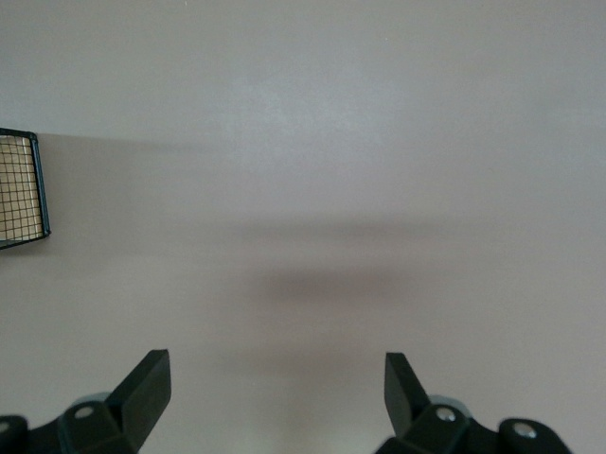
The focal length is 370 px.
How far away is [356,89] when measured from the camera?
512mm

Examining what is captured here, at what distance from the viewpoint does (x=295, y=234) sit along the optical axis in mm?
549

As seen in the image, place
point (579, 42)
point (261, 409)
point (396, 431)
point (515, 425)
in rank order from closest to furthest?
point (515, 425)
point (396, 431)
point (579, 42)
point (261, 409)

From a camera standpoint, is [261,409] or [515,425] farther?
[261,409]

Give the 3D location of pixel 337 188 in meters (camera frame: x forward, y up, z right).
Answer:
(0.536, 0.058, 0.047)

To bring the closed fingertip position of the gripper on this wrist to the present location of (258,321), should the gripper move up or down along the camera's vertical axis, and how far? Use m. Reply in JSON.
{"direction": "down", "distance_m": 0.086}

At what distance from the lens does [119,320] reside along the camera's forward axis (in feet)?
1.901

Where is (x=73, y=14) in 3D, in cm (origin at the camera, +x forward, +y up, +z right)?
(50.2, 29.6, -32.1)

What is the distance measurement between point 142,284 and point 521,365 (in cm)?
61.2

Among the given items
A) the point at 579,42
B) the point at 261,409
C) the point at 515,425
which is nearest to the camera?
the point at 515,425

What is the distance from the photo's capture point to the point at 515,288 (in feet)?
1.827

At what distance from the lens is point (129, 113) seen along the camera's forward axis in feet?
1.719

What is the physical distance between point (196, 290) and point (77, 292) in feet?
0.628

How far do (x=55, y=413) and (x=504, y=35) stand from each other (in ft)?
2.972

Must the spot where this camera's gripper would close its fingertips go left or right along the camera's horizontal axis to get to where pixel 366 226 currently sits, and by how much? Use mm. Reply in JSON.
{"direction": "right", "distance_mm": 102}

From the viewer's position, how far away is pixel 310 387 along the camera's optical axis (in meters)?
0.591

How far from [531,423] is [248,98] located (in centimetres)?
50.1

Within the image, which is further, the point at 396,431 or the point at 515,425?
the point at 396,431

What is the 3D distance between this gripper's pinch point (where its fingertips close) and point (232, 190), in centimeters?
40.5

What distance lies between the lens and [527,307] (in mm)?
562

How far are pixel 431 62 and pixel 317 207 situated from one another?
0.256 meters

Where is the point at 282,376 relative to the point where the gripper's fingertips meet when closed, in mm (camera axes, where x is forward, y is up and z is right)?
(425, -180, -26)

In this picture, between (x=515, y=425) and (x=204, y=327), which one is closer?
(x=515, y=425)

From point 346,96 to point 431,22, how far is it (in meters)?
0.150

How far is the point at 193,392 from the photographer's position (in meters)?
0.597

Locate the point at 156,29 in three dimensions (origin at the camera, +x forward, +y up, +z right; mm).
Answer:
(503, 276, -206)

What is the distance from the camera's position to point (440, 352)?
1.892ft
